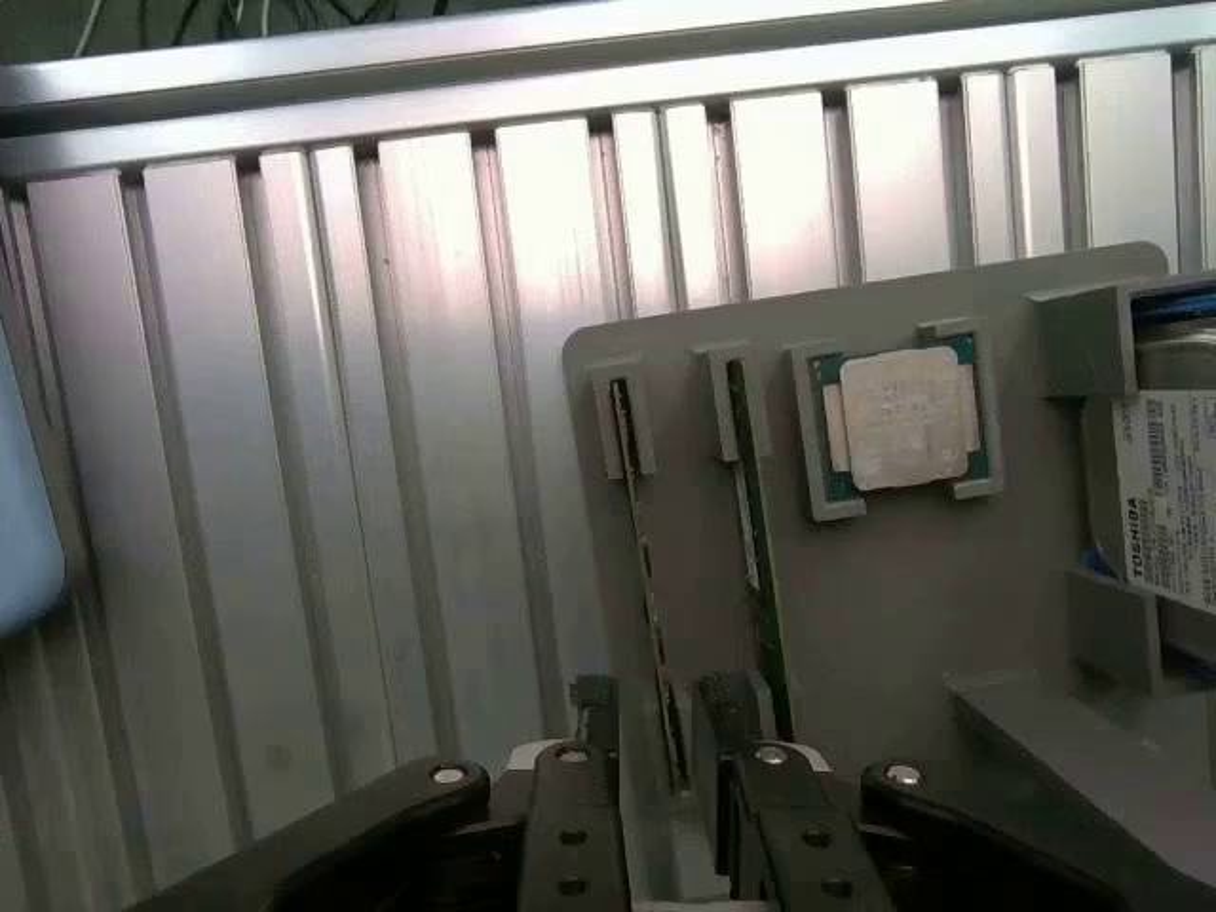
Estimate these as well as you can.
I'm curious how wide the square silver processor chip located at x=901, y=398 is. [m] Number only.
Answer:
0.039
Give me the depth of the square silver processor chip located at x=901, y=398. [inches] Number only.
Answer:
9.3
